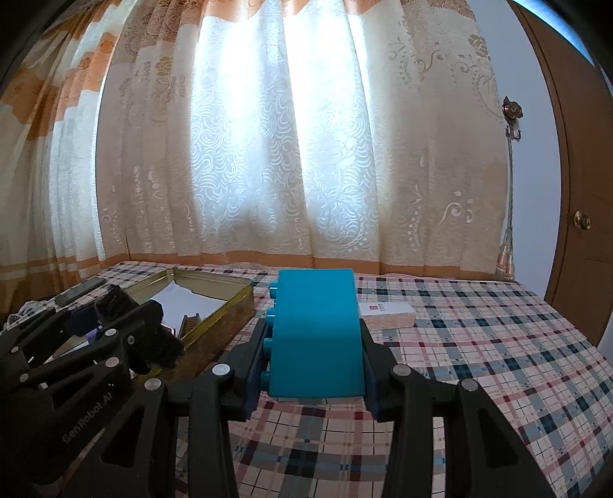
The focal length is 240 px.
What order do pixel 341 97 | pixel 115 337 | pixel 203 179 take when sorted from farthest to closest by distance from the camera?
1. pixel 203 179
2. pixel 341 97
3. pixel 115 337

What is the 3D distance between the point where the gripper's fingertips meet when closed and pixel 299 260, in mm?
406

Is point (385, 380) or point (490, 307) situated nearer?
point (385, 380)

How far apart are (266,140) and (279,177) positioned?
0.090 metres

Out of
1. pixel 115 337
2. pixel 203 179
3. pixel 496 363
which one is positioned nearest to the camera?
pixel 115 337

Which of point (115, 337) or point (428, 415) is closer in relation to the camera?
point (428, 415)

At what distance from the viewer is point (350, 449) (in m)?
0.142

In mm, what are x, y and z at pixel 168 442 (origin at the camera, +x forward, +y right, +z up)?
(47, -44, -55)

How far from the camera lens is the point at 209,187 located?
0.492 m

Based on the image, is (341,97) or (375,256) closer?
(341,97)

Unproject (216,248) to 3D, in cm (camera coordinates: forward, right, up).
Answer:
(55.3, -23.0, 3.7)

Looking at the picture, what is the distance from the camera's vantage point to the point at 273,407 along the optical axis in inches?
7.35

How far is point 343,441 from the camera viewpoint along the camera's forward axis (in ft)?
0.496

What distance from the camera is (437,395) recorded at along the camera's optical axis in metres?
0.063

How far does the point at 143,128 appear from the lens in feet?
1.478

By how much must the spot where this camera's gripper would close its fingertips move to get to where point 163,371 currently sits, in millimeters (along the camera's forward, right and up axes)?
(39, -134, -62)

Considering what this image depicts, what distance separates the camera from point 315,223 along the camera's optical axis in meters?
0.500

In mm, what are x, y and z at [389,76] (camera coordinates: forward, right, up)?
(352, 167, 391)

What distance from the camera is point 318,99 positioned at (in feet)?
1.287

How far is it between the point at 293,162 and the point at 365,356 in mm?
432

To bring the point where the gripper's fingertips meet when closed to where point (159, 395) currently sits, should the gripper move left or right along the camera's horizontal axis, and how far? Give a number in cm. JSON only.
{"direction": "left", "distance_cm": 5.0}

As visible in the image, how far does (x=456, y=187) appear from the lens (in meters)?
0.401

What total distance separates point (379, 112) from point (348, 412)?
50.5cm

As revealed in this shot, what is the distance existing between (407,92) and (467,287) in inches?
17.02

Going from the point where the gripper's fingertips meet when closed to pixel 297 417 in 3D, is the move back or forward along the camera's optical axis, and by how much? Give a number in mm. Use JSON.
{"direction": "forward", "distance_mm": 48}

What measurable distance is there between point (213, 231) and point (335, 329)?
1.686 ft

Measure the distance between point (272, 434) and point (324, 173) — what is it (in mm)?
444
